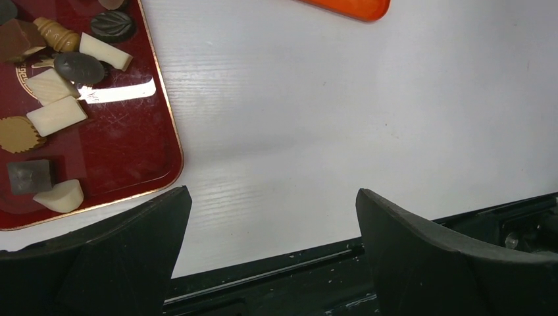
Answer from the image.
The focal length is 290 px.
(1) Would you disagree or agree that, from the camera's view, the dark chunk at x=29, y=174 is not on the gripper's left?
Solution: disagree
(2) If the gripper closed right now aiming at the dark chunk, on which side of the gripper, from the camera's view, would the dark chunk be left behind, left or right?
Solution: left
